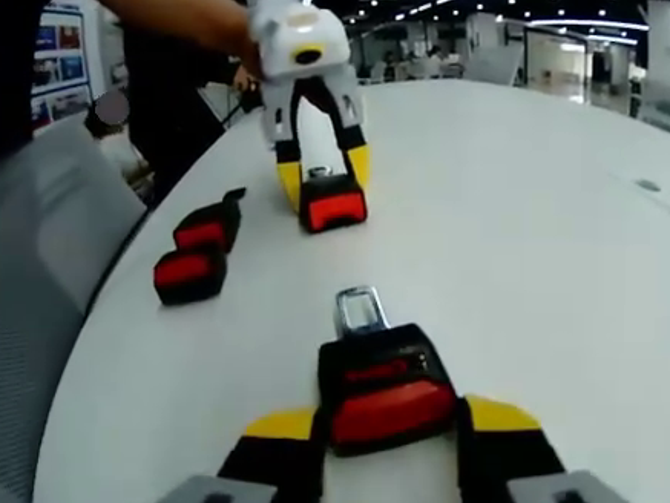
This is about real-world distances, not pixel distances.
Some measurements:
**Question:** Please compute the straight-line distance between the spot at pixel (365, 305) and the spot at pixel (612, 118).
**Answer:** The spot at pixel (612, 118) lies at a distance from the spot at pixel (365, 305) of about 94.3 centimeters.

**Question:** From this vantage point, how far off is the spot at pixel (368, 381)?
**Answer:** The image puts the spot at pixel (368, 381) at a depth of 10.9 centimeters.

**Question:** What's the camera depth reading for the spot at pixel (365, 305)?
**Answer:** The estimated depth of the spot at pixel (365, 305) from the camera is 16.4 centimeters.

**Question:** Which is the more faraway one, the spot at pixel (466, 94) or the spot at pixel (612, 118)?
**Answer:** Of the spot at pixel (466, 94) and the spot at pixel (612, 118), the more remote from the camera is the spot at pixel (466, 94).

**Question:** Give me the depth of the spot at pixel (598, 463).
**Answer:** The distance between the lens and the spot at pixel (598, 463) is 7.5 centimeters.

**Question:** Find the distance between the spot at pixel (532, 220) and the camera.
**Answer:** The distance from the camera to the spot at pixel (532, 220) is 22.9 centimeters.

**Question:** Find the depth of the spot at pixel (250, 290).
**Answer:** The distance between the lens and the spot at pixel (250, 290) is 21.5 centimeters.

